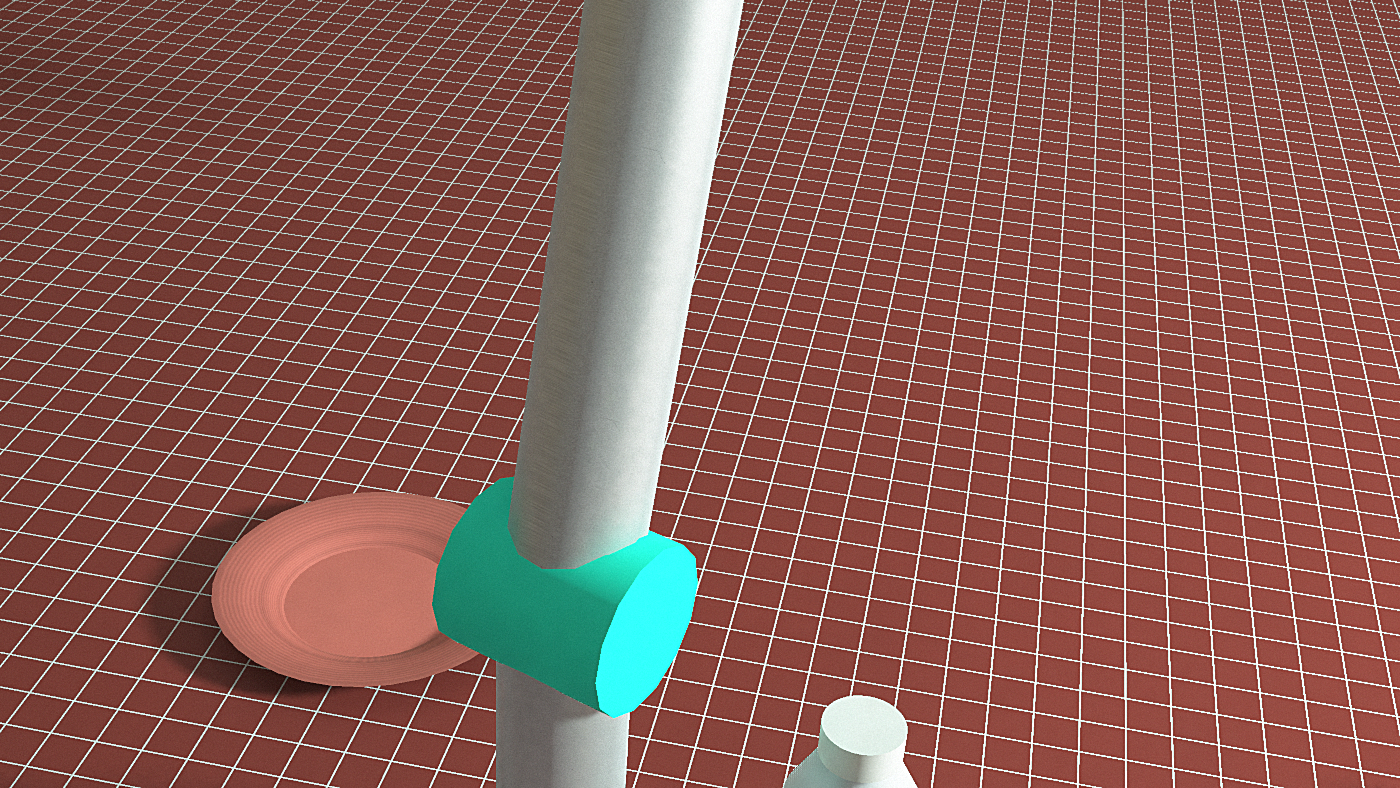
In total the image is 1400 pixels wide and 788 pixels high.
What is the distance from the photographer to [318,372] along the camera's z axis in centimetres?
102.3

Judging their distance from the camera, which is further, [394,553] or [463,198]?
[463,198]

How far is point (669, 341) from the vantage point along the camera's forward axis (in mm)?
548

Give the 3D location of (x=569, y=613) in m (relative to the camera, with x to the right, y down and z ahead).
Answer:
(-0.041, 0.068, 0.563)

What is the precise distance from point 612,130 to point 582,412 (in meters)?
0.087

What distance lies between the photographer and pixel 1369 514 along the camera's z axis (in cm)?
96.9

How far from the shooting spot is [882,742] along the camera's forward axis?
24.51 inches

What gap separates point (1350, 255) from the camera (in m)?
1.227

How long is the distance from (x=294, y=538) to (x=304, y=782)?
0.155 m

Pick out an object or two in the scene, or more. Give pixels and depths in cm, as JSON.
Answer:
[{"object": "plate", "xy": [342, 590], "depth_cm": 85.7}]

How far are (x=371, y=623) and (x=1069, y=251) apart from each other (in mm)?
578

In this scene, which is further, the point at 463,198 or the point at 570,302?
the point at 463,198

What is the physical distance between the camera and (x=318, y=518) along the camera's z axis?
889 millimetres

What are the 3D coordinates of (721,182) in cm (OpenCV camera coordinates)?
(1.5, -14.7, 126.2)

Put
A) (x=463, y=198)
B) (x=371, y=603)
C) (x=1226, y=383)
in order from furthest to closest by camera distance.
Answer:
(x=463, y=198) > (x=1226, y=383) > (x=371, y=603)

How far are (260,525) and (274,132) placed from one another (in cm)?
48.6

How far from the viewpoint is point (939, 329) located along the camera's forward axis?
110.8 centimetres

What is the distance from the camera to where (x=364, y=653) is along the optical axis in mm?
820
